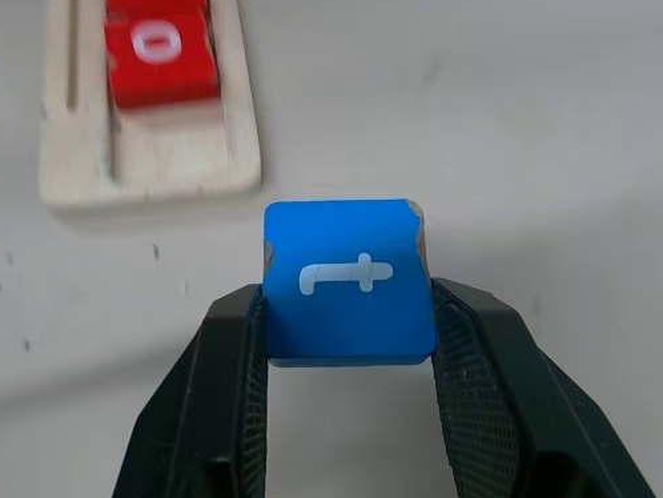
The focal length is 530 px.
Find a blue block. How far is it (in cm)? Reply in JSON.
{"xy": [348, 296], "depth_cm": 9.7}
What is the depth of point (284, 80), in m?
0.180
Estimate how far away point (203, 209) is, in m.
0.160
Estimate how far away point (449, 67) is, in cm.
18.7
